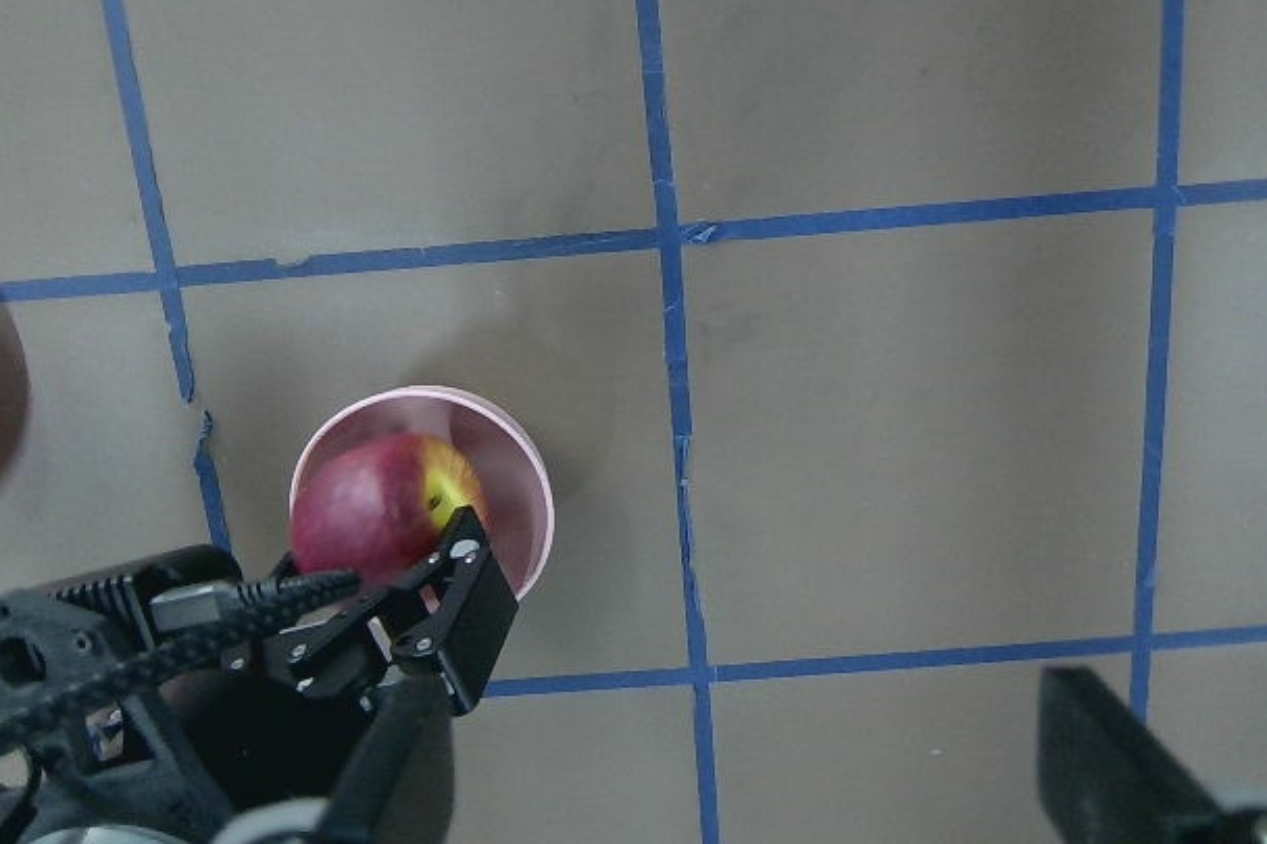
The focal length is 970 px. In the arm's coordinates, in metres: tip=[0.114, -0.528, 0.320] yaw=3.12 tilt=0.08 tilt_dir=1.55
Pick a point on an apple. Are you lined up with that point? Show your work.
Apple: at (378, 505)
Where the gripper would land: (695, 344)
Offset right in the image ≈ -0.131 m
Offset up in the image ≈ -0.046 m
Image right, in the arm's axes = (cos(yaw), sin(yaw)) = (cos(3.12), sin(3.12)) = (-1.000, 0.022)
Image up, in the arm's axes = (-sin(yaw), cos(yaw)) = (-0.022, -1.000)
Move = offset right × image right + offset up × image up = -0.131 × (-1.000, 0.022) + (-0.046) × (-0.022, -1.000) = (0.132, 0.043) m
Goal = tip + move = (0.114, -0.528) + (0.132, 0.043) = (0.246, -0.485) m
Distance to move = √(0.132² + 0.043²) = 0.139 m
Lined up (within 0.02 m)? 0.139 ≥ 0.02, so no
